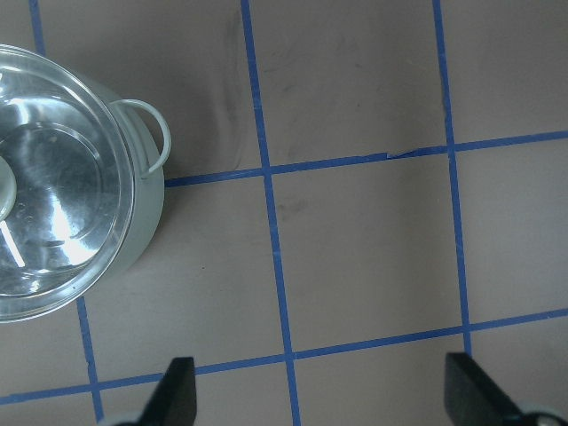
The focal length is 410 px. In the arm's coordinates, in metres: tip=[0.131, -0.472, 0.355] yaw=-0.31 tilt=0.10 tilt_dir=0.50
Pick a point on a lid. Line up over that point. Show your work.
Lid: at (62, 195)
Going straight down, the gripper lands at: (277, 254)
Offset right in the picture ~ -0.237 m
Offset up in the picture ~ 0.074 m
Picture right, in the arm's axes = (cos(yaw), sin(yaw)) = (cos(-0.31), sin(-0.31)) = (0.952, -0.305)
Picture up, in the arm's axes = (-sin(yaw), cos(yaw)) = (0.305, 0.952)
Move = offset right * picture right + offset up * picture up = -0.237 * (0.952, -0.305) + 0.074 * (0.305, 0.952) = (-0.203, 0.143) m
New position = tip + move = (0.131, -0.472) + (-0.203, 0.143) = (-0.072, -0.329) m
Length of the move = sqrt((-0.203)**2 + 0.143**2) = 0.248 m
Lined up to begin with (within 0.02 m)? 0.248 >= 0.02, so no
